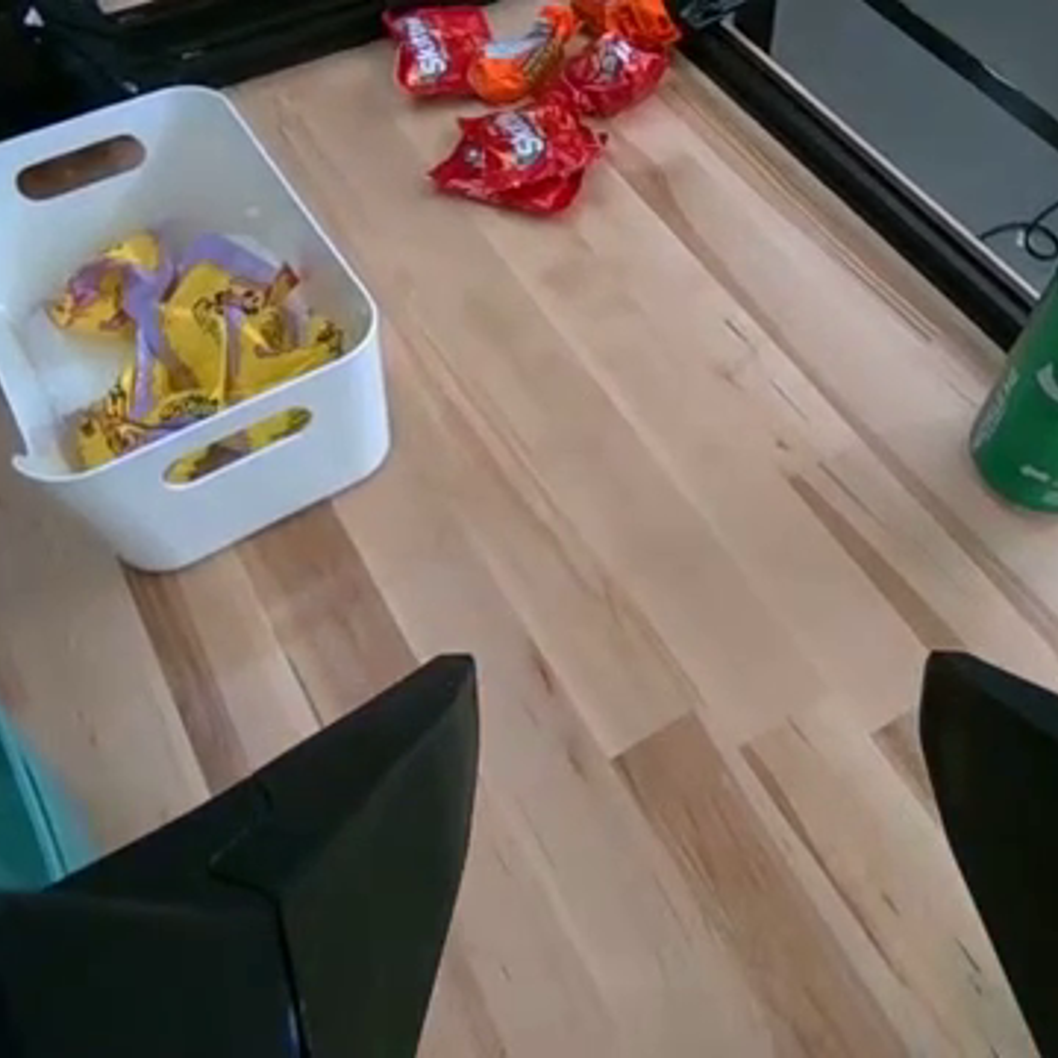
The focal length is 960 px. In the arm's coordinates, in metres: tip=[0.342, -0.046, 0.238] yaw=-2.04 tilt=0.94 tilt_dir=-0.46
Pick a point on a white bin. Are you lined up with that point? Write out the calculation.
White bin: at (204, 186)
Going straight down, the gripper lands at: (659, 997)
Error right in the image ~ -0.215 m
Error up in the image ~ 0.342 m
Image right, in the arm's axes = (cos(yaw), sin(yaw)) = (cos(-2.04), sin(-2.04)) = (-0.452, -0.892)
Image up, in the arm's axes = (-sin(yaw), cos(yaw)) = (0.892, -0.452)
Move = error right * image right + error up * image up = -0.215 * (-0.452, -0.892) + 0.342 * (0.892, -0.452) = (0.402, 0.037) m
Goal = tip + move = (0.342, -0.046) + (0.402, 0.037) = (0.744, -0.009) m
Length of the move = sqrt(0.402**2 + 0.037**2) = 0.404 m
Lined up (within 0.02 m)? 0.404 >= 0.02, so no
